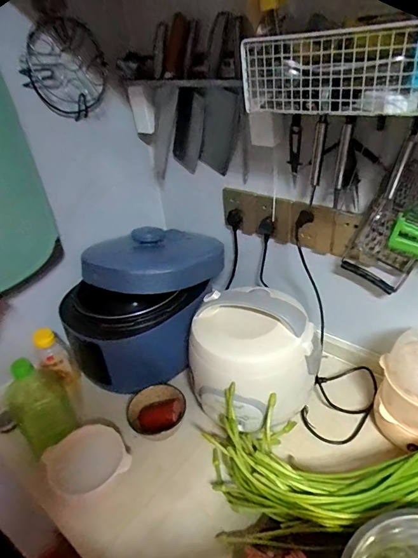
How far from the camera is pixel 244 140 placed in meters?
0.708

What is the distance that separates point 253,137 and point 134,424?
55.8 centimetres

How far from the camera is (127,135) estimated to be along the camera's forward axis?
34.29 inches

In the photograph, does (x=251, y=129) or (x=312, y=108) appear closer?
(x=312, y=108)

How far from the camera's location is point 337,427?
0.695 metres

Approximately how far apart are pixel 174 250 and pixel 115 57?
388 millimetres

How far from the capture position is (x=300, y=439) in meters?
0.686

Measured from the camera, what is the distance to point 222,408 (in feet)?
2.112

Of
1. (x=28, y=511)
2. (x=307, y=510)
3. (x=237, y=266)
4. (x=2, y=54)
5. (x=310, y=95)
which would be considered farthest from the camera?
(x=28, y=511)

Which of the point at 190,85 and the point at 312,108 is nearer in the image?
the point at 312,108

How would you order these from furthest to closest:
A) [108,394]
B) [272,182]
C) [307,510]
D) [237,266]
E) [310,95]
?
[237,266] > [108,394] > [272,182] > [307,510] > [310,95]

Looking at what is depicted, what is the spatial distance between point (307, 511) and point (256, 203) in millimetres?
549

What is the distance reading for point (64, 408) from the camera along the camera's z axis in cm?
71.9

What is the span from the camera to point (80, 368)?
0.837m

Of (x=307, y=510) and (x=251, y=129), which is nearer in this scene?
(x=307, y=510)

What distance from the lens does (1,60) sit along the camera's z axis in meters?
0.571

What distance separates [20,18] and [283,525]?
870 millimetres

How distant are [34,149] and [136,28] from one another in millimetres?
303

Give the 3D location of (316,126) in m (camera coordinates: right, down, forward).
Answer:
(0.168, -0.239, 0.593)

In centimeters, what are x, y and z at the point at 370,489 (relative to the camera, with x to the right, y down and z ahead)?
(22.1, 28.8, 52.1)

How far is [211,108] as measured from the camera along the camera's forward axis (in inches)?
28.21

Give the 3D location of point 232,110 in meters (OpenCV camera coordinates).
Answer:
(0.043, -0.305, 0.686)

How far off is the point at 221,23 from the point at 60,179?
1.386ft
